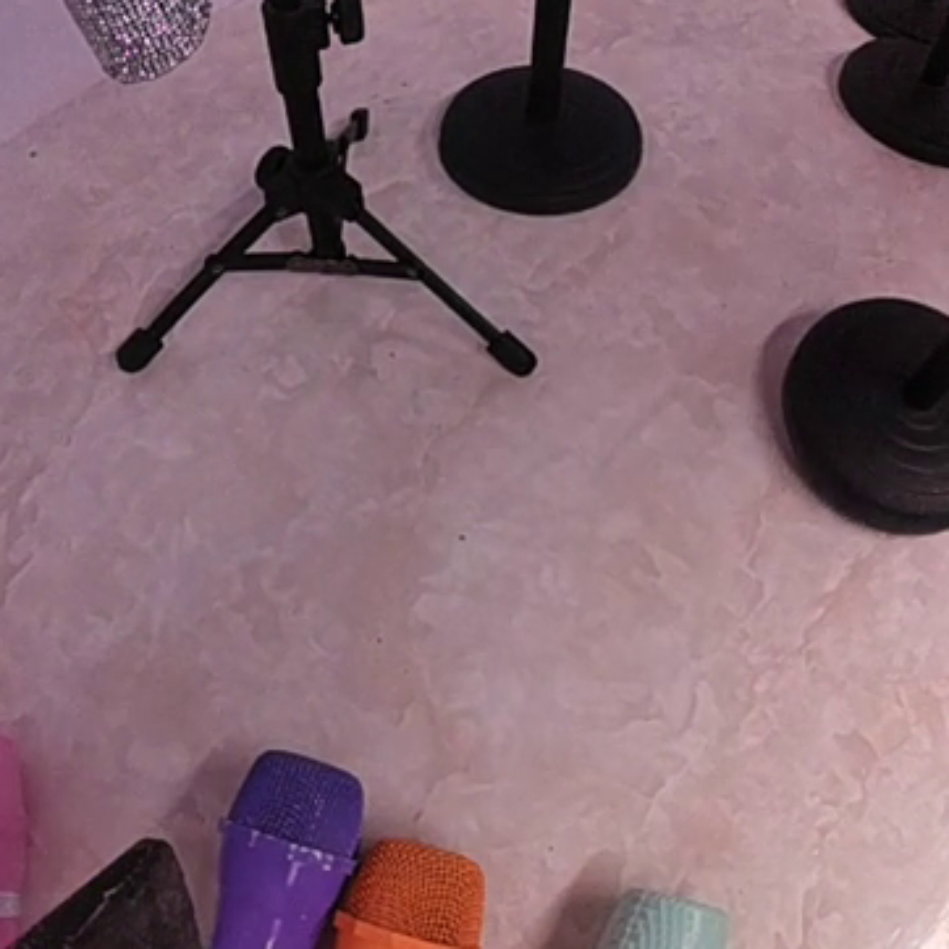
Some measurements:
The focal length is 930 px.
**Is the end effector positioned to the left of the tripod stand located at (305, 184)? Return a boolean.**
False

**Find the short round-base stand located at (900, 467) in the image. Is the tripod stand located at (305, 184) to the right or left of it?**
Left

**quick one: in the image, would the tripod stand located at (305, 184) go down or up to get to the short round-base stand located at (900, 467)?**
Down

